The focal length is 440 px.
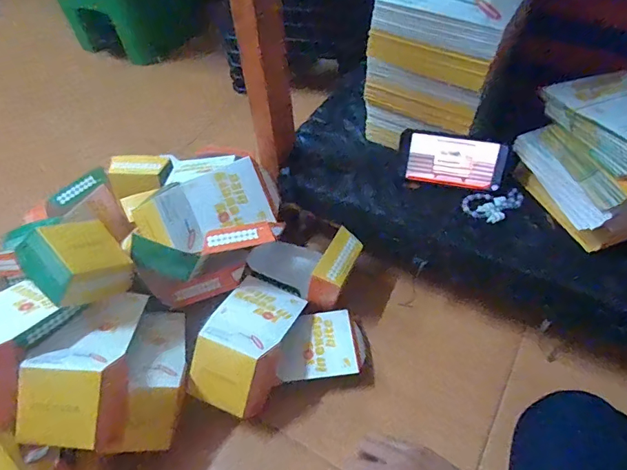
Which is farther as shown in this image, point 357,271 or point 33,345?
point 357,271

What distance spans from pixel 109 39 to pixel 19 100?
0.969 feet

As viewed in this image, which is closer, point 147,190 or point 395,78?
point 395,78

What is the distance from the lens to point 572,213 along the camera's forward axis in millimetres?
591

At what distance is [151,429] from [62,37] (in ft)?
3.955

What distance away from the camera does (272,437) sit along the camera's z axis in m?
0.611

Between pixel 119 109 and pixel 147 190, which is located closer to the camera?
pixel 147 190

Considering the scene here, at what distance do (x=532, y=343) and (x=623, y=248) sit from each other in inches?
7.18

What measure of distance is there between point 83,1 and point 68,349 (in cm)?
107.3

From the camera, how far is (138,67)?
1231mm

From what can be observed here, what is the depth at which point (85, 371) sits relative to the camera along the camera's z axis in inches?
19.69

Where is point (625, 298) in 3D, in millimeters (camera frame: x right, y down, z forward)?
(424, 86, 602)

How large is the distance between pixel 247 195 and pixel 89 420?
34.8 cm

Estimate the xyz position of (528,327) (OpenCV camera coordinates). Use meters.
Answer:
(0.324, 0.140, 0.670)

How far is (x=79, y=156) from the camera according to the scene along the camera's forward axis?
1.068 metres

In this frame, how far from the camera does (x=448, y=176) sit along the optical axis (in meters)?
0.683

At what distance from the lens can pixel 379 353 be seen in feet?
2.221

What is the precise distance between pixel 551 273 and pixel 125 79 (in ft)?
3.693

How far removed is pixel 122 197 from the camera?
785 millimetres

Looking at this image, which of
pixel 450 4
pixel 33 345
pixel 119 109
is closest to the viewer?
pixel 33 345

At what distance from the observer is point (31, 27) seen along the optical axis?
1.325 meters

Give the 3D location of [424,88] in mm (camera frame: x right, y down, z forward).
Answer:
(163, -215, 652)

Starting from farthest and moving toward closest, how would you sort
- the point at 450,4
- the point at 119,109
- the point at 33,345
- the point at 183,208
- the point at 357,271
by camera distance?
1. the point at 119,109
2. the point at 357,271
3. the point at 183,208
4. the point at 450,4
5. the point at 33,345
